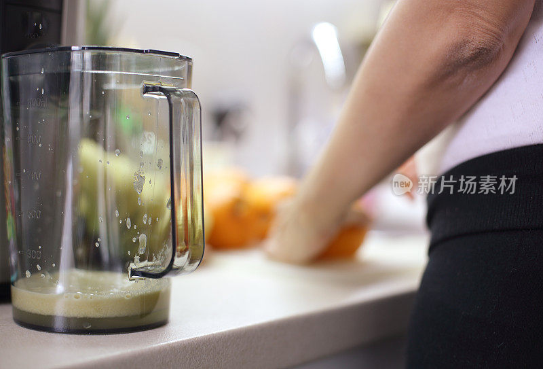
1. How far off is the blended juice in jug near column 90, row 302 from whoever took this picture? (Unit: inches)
20.3 inches
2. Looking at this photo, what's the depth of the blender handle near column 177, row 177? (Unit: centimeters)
50.3 centimeters
